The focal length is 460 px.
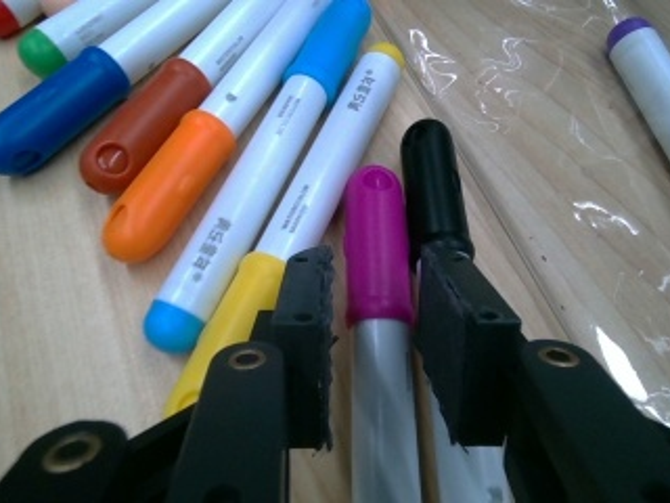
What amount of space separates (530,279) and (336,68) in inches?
3.48

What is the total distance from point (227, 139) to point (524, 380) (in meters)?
0.10

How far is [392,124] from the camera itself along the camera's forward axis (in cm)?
15.3

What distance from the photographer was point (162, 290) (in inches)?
4.34

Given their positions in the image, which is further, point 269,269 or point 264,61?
point 264,61

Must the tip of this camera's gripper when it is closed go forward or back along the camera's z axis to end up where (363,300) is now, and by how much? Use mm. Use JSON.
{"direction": "back", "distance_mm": 19}

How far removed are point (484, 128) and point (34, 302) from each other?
0.15 m

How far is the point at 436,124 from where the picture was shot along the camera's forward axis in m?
0.14

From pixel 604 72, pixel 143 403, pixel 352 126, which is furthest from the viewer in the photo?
pixel 604 72

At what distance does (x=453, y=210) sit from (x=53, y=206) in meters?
0.11

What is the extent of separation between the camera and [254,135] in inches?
5.22

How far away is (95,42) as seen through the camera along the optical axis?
5.91 inches

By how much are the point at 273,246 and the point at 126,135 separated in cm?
5.4

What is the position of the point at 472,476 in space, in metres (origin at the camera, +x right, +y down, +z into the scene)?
(0.024, 0.040, 0.080)

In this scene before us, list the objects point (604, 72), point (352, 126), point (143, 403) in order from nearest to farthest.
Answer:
1. point (143, 403)
2. point (352, 126)
3. point (604, 72)

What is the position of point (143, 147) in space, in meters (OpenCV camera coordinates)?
(-0.054, -0.029, 0.127)

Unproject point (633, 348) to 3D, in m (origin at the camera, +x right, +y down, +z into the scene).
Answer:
(0.082, 0.027, 0.124)

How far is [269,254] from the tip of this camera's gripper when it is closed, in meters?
0.03

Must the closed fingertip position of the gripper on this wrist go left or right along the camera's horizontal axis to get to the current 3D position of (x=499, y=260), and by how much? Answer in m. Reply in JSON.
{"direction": "right", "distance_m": 0.039}

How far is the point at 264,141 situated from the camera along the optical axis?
12.9cm

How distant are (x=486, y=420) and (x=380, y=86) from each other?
105mm

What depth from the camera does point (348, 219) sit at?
114 mm

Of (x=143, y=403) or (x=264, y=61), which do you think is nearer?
(x=143, y=403)

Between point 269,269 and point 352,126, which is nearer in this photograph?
point 269,269

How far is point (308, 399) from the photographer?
0.07m

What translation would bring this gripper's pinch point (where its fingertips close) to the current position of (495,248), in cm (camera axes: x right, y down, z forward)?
(3.8, -0.8, 2.3)

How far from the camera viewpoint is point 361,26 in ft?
0.52
